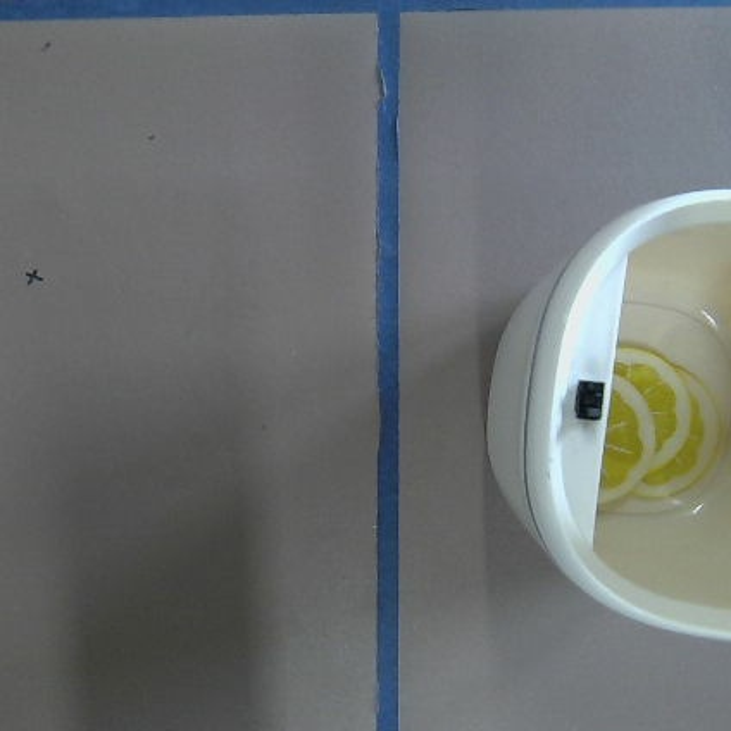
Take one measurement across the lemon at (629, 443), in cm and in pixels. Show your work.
Actual span ≈ 4.9 cm
Edges: (623, 494), (637, 388)
Apparent span = √((637 - 623)² + (494 - 388)²) = 107 px
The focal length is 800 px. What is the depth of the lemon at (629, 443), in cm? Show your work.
Depth = focal length · actual span / apparent span = 800 · 4.9 / 107 = 36.6 cm
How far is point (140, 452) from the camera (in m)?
0.378
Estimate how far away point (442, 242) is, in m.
0.371
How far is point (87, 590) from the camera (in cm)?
38.1
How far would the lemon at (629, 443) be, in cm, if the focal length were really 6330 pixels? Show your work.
Depth = focal length · actual span / apparent span = 6330 · 4.9 / 107 = 289.9 cm
